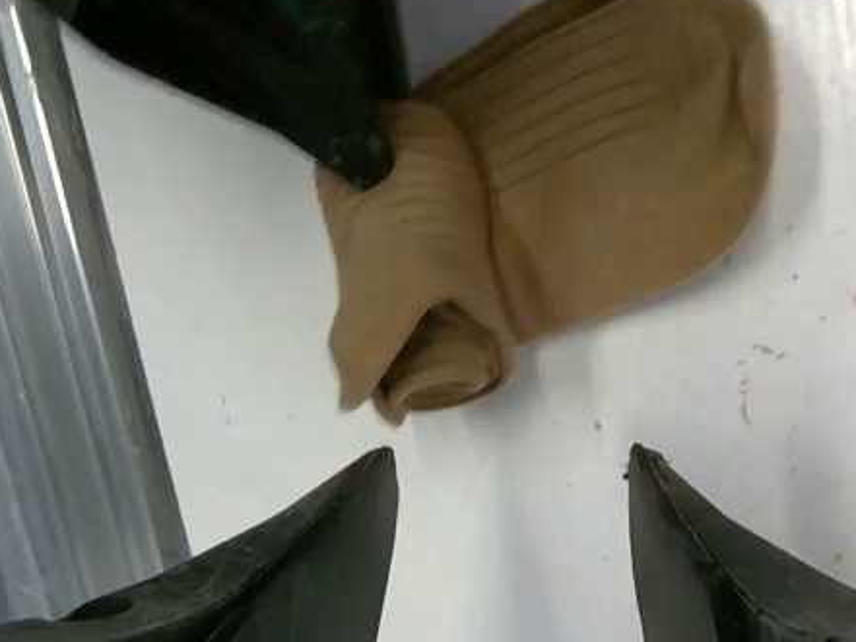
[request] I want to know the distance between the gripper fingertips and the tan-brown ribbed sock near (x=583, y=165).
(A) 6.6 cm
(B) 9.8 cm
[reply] (B)
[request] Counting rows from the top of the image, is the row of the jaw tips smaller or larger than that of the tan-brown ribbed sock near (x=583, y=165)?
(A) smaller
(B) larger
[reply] (B)
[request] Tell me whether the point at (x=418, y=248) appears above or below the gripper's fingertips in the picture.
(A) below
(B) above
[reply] (B)
